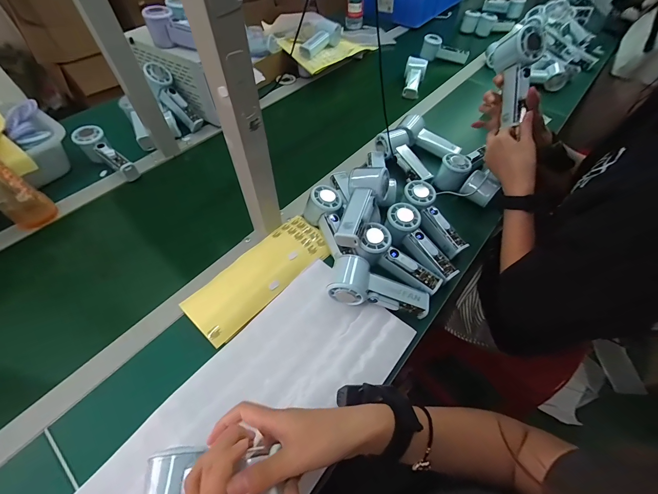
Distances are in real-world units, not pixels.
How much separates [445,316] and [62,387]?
0.761 m

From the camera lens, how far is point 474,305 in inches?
24.70

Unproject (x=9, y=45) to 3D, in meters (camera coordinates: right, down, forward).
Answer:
(-1.954, -1.232, 1.749)

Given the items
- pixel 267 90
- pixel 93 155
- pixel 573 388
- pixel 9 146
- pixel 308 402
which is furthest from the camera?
pixel 573 388

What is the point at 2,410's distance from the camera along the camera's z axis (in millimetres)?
743

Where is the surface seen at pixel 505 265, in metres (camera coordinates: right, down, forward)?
(0.303, 0.031, 0.490)

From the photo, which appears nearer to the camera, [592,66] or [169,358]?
[169,358]

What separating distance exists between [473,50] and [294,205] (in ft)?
3.274

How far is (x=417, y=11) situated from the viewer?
1.023 meters

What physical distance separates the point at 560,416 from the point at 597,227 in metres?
0.915

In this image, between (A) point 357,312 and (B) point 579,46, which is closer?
(A) point 357,312

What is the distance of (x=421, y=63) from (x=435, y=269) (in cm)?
66.4

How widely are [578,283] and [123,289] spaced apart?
4.486ft

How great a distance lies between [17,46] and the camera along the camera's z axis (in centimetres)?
179.6

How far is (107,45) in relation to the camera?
1.547 ft

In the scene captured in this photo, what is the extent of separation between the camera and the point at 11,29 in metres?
1.729

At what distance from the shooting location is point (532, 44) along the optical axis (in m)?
0.455

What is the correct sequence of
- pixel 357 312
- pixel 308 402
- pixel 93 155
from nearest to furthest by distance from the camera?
pixel 308 402, pixel 357 312, pixel 93 155

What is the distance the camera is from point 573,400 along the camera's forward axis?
1019 millimetres

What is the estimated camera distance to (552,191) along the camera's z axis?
1.937 ft

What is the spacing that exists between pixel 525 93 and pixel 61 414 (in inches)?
32.18

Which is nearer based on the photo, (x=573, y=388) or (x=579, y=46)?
(x=579, y=46)

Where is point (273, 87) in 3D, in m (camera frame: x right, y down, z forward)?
(-0.161, -0.458, 0.823)
